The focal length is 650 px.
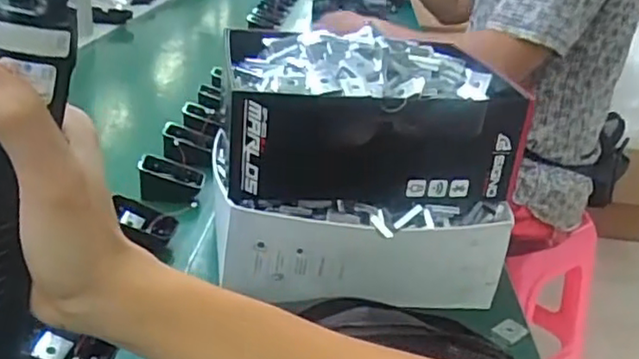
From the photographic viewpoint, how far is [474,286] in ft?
1.835

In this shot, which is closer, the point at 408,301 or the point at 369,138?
the point at 369,138

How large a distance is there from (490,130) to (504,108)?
0.021 meters

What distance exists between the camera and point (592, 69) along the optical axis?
108.1 centimetres

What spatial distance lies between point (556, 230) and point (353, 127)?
0.833 metres

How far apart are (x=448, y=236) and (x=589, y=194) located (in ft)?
2.562

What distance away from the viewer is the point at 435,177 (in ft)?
1.719

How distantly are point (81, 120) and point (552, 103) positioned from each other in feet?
3.085

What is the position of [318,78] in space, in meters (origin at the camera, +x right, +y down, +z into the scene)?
(-0.001, -0.078, 0.506)

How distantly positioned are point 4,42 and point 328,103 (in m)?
0.265

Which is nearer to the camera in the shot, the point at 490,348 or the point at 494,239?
the point at 490,348

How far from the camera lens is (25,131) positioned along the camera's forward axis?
0.243 metres

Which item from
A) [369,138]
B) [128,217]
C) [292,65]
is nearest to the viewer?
[369,138]

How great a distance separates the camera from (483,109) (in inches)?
19.62

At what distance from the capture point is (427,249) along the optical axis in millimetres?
518

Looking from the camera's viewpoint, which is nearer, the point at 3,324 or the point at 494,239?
the point at 3,324

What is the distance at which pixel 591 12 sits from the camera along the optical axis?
38.16 inches

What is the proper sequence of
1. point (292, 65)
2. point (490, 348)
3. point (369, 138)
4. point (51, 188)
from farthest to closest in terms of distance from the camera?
point (292, 65) → point (369, 138) → point (490, 348) → point (51, 188)

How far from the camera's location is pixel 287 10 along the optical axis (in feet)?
5.621

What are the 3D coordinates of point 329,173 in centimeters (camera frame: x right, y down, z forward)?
(0.8, -0.5, 50.6)

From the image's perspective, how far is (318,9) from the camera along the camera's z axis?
1.681 metres

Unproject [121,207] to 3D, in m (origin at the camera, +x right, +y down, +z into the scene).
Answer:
(-0.187, 0.027, 0.607)

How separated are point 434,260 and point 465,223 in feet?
0.144
